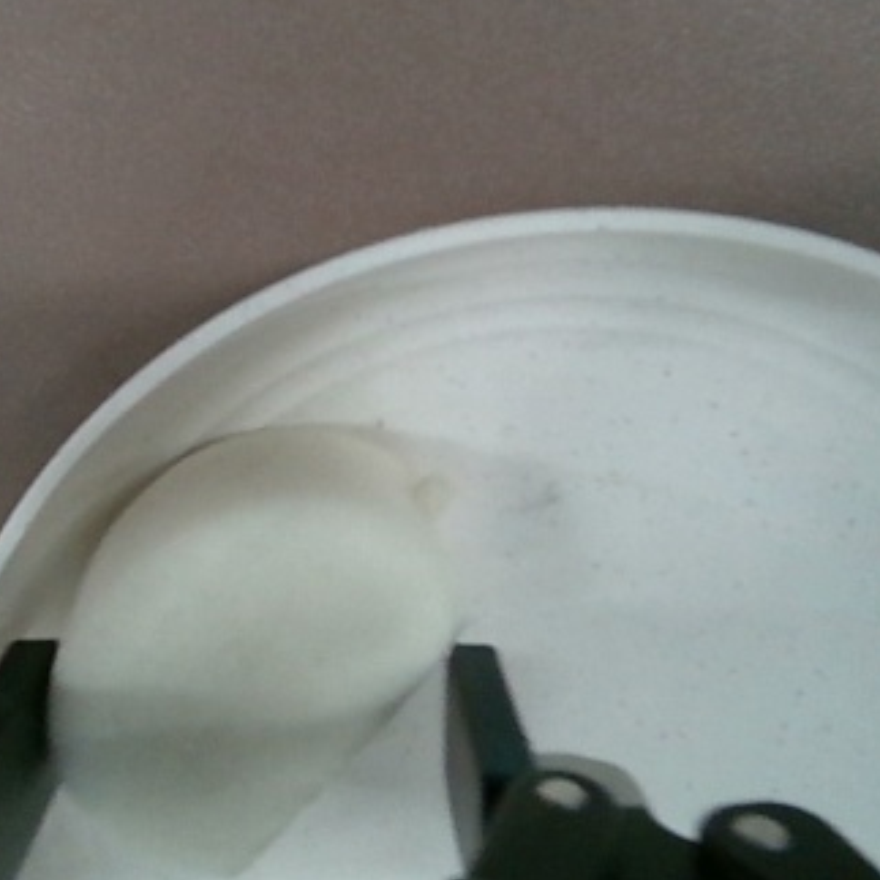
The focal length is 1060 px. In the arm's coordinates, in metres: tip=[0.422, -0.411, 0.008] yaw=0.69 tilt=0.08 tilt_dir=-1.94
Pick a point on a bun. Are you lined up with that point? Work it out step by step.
Bun: at (252, 641)
Spot straight below the gripper: (250, 735)
Gap right in the image ≈ 0.004 m
Gap up in the image ≈ 0.025 m
Image right, in the arm's axes = (cos(yaw), sin(yaw)) = (cos(0.69), sin(0.69)) = (0.771, 0.637)
Image up, in the arm's axes = (-sin(yaw), cos(yaw)) = (-0.637, 0.771)
Move = gap right × image right + gap up × image up = 0.004 × (0.771, 0.637) + 0.025 × (-0.637, 0.771) = (-0.013, 0.022) m
New position = tip + move = (0.422, -0.411) + (-0.013, 0.022) = (0.409, -0.389) m
Length of the move = √((-0.013)² + 0.022²) = 0.026 m
Lined up (within 0.02 m)? 0.026 ≥ 0.02, so no
